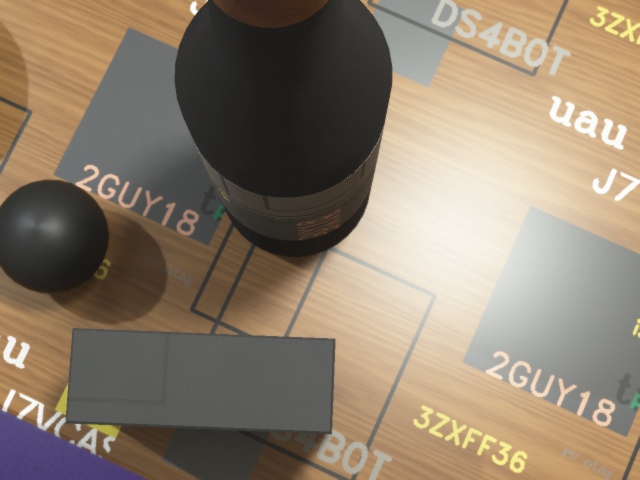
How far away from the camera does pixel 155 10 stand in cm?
45.2

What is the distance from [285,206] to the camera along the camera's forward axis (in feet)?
1.098

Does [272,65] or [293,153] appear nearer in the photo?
[272,65]

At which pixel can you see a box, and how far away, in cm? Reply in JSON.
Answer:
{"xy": [201, 381], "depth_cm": 35.5}

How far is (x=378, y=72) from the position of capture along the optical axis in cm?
29.2

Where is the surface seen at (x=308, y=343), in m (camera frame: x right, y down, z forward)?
(-0.004, 0.033, 0.357)

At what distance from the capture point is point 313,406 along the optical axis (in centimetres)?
35.3

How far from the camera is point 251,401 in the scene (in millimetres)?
354

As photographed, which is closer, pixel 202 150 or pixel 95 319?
pixel 202 150

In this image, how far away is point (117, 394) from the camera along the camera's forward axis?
35.4cm

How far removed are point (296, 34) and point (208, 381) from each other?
0.501 ft

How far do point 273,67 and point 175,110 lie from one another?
201 millimetres

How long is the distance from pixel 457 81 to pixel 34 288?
18.5 cm

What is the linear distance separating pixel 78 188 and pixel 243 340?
3.90 inches

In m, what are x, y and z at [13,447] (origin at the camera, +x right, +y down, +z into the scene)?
(-0.375, 0.254, 1.354)

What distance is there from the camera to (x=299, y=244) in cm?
40.5

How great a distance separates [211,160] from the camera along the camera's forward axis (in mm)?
311

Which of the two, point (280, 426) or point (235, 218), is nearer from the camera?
point (280, 426)
